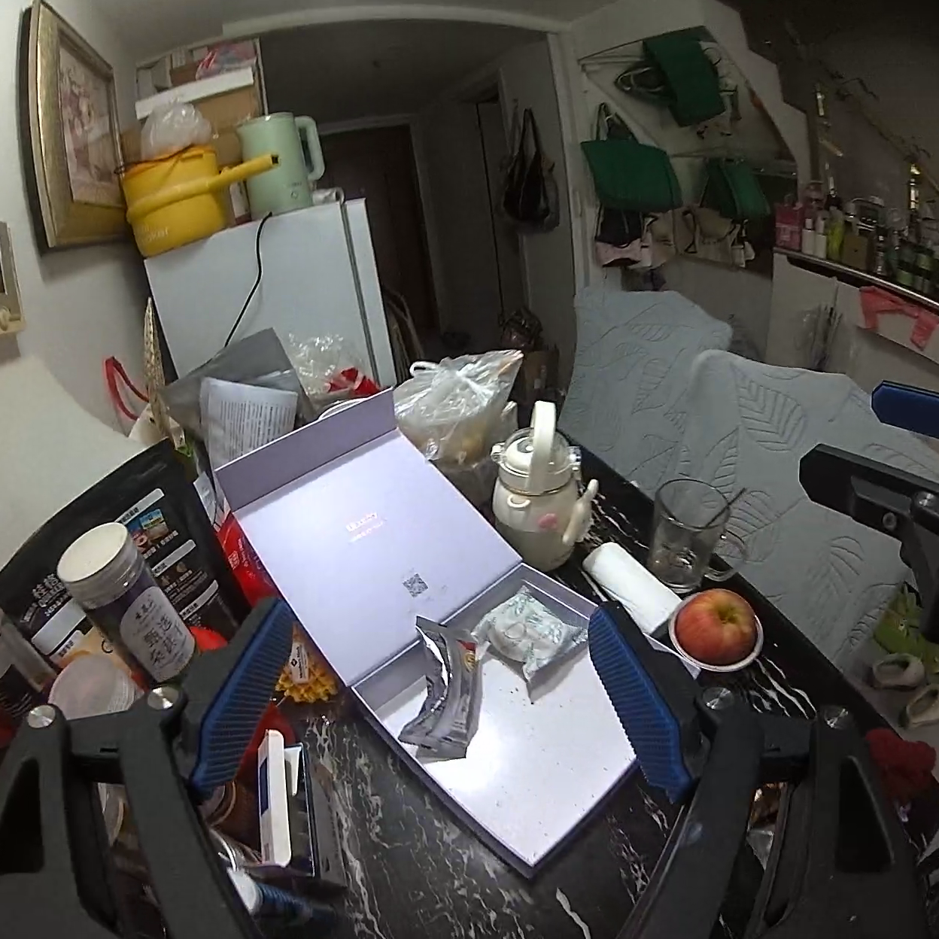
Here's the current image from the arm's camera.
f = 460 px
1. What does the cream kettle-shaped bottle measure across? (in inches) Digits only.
4.2
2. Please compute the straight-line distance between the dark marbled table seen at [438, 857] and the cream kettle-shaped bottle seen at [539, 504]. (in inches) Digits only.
13.8
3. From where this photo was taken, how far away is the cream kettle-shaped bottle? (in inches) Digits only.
18.4
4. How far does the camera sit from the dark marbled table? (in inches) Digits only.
10.8
